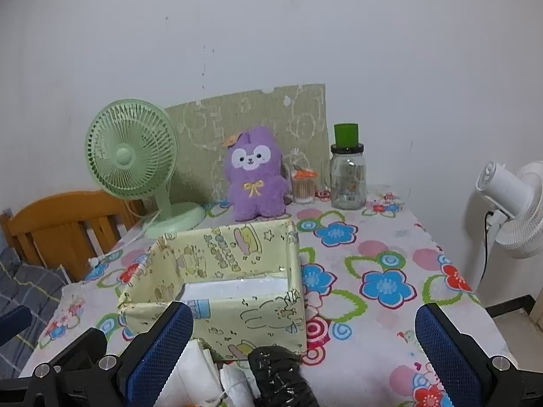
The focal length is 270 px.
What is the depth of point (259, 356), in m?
0.24
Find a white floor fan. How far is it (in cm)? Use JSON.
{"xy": [524, 208], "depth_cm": 53.0}
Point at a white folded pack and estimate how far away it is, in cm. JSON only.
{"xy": [194, 379], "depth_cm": 21.0}
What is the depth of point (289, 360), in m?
0.24
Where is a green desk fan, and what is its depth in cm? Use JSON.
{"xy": [135, 160], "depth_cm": 43.8}
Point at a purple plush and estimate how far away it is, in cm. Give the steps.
Position in the image: (255, 173)
Endpoints: (228, 181), (282, 168)
Size in pixels = sqrt((282 - 228)^2 + (181 - 168)^2) = 56 px
Physical size ≈ 12.6 cm
Depth = focal length * physical size / size in pixels = 270 * 12.6 / 56 = 60.8 cm
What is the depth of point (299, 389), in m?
0.22
